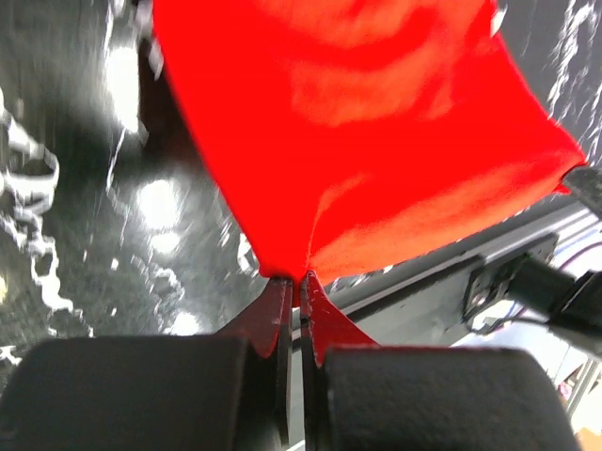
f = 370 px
<question>How much distance separates the camera from the point at (338, 126)? (Unit: mm) A rough figure will do. Answer in JSON.</question>
<answer>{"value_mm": 218}</answer>
<question>Checking: how far is the point at (435, 33) from my camera right now? (Unit: mm) A rough figure will do. Answer in JSON.</question>
<answer>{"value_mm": 238}</answer>
<question>what is distance of the point at (231, 27) to the camera
(Unit: mm) A rough figure will do. Answer in JSON.</question>
<answer>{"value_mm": 180}</answer>
<question>Compute the depth of the point at (513, 295) in camera coordinates. (Unit: mm) A rough figure will do. Answer in JSON.</question>
<answer>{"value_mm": 469}</answer>
<question>Quick check: how far is the point at (387, 273) from the point at (35, 37)? (Unit: mm) A rough figure will do. Answer in JSON.</question>
<answer>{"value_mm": 295}</answer>
<question>Check which of the point at (35, 37) and the point at (387, 273) is farther from the camera. Answer in JSON.</question>
<answer>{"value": "point at (387, 273)"}</answer>
